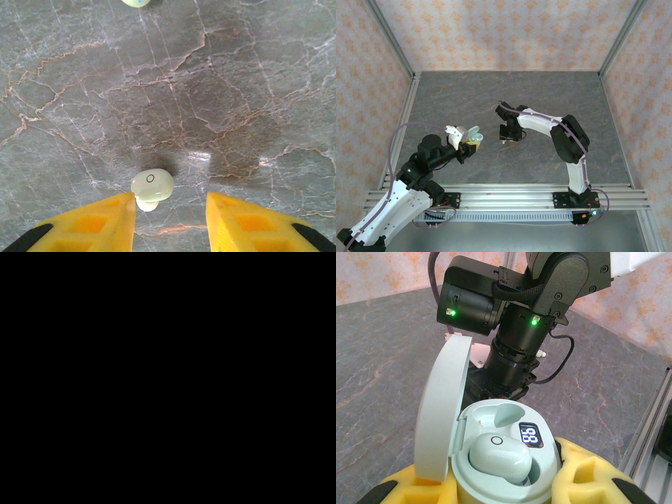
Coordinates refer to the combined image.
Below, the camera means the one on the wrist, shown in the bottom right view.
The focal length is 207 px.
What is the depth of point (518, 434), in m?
0.08
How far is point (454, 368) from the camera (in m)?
0.06
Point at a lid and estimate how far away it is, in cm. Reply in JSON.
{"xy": [441, 409], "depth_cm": 5.8}
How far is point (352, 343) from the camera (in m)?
0.44
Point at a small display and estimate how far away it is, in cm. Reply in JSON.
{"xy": [529, 436], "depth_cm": 8.4}
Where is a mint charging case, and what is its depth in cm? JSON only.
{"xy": [493, 487], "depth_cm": 6.3}
